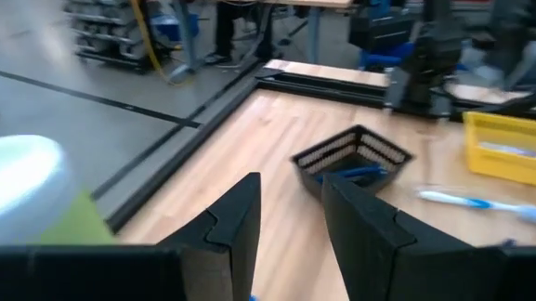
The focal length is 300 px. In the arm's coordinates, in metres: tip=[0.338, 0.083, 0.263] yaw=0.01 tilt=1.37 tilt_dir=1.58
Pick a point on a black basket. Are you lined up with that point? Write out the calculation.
Black basket: at (358, 149)
Where the gripper would land if lowered vertically: below the image
Error right in the image ≈ 0.147 m
Error up in the image ≈ 0.356 m
Image right, in the arm's axes = (cos(yaw), sin(yaw)) = (cos(0.01), sin(0.01)) = (1.000, 0.010)
Image up, in the arm's axes = (-sin(yaw), cos(yaw)) = (-0.010, 1.000)
Move = error right * image right + error up * image up = 0.147 * (1.000, 0.010) + 0.356 * (-0.010, 1.000) = (0.143, 0.357) m
Target = tip + move = (0.338, 0.083) + (0.143, 0.357) = (0.481, 0.440) m
Distance to move = sqrt(0.143^2 + 0.357^2) = 0.385 m
Lined up (within 0.02 m)? 0.385 >= 0.02, so no
